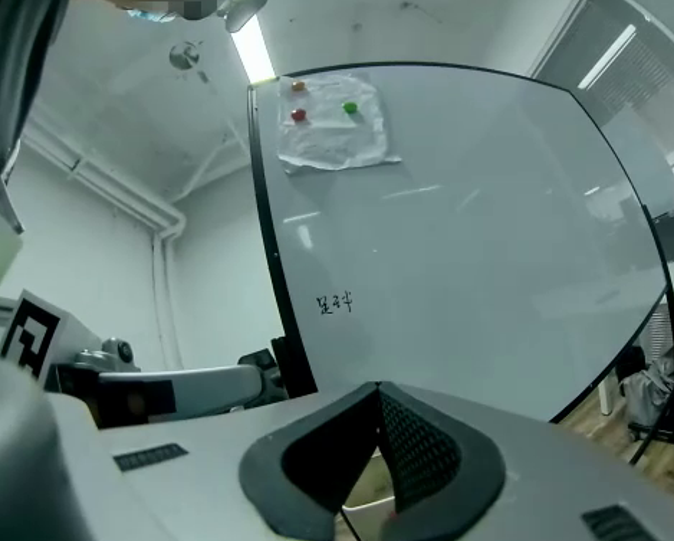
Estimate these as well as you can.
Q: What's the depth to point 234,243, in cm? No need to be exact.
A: 254 cm
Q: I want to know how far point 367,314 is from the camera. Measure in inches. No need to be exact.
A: 12 in
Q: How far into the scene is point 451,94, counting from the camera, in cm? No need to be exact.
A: 40 cm
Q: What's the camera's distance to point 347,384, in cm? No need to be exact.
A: 27 cm
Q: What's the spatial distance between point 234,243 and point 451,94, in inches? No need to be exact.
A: 102 in
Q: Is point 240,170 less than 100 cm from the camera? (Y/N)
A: N
